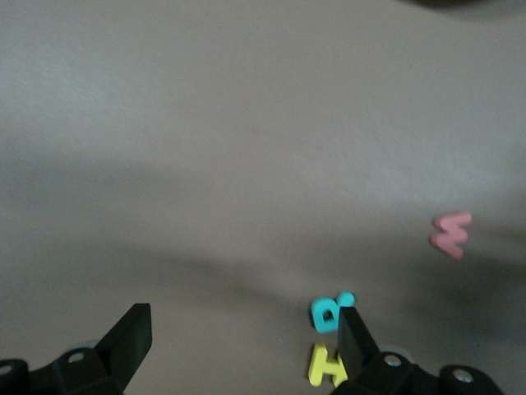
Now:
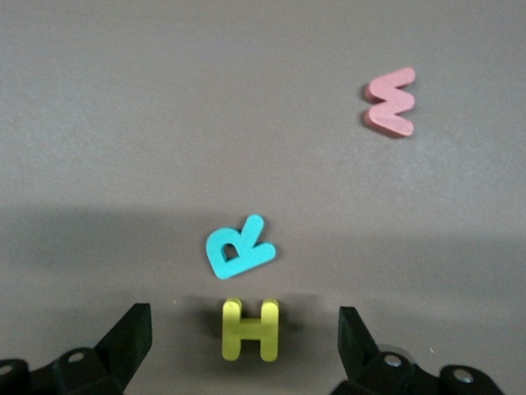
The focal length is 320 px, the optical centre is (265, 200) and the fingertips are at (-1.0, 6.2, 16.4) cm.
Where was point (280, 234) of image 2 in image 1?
[362, 305]
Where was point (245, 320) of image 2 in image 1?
[328, 360]
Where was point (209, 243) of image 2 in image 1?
[316, 308]
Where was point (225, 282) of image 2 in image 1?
[322, 335]
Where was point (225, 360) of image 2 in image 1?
[311, 386]
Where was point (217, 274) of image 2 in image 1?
[317, 329]
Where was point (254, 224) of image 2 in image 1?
[346, 297]
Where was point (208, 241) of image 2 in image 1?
[315, 306]
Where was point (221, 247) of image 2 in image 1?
[322, 311]
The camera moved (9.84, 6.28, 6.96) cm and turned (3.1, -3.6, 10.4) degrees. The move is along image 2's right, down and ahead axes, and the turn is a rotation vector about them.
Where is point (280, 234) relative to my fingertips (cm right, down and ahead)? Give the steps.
Same point in image 1: (362, 305)
Lens distortion: small
Corrected for the turn = (362, 305) rotated by (-3.1, 3.6, -10.4) degrees = (406, 305)
Disparity in x = 406 − 280 = 126 px
Pixels from centre = 406 − 265 = 141 px
Depth = (focal length × move right − pixels from centre × move ahead) ÷ disparity = (320 × 9.84 − 141 × 6.96) ÷ 126 = (3148.8 − 981.36) ÷ 126 = 2167.44 ÷ 126 = 17.2 cm
Right of the camera = (x − centre x) × depth ÷ focal length = (280 − 265) × 17.2 ÷ 320 = 0.8 cm
Down from the camera = (y − centre y) × depth ÷ focal length = (234 − 200) × 17.2 ÷ 320 = 1.8 cm
Offset = (right, down, depth) − fingertips = (0.8, 1.8, 17.2) − (-1.0, 6.2, 16.4) = (1.8, -4.4, 0.8) cm
Would the fingertips close on that exact spot? no
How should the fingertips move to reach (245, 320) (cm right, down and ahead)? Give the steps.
Same point in image 1: (328, 360)
Lens distortion: small
Corrected for the turn = (328, 360) rotated by (-3.1, 3.6, -10.4) degrees = (382, 369)
Disparity in x = 382 − 245 = 137 px
Pixels from centre = 382 − 265 = 117 px
Depth = (focal length × move right − pixels from centre × move ahead) ÷ disparity = (320 × 9.84 − 117 × 6.96) ÷ 137 = (3148.8 − 814.32) ÷ 137 = 2334.48 ÷ 137 = 17.0 cm
Right of the camera = (x − centre x) × depth ÷ focal length = (245 − 265) × 17.0 ÷ 320 = -1.1 cm
Down from the camera = (y − centre y) × depth ÷ focal length = (320 − 200) × 17.0 ÷ 320 = 6.4 cm
Offset = (right, down, depth) − fingertips = (-1.1, 6.4, 17.0) − (-1.0, 6.2, 16.4) = (-0.1, 0.2, 0.6) cm
Would the fingertips close on that exact spot? maybe
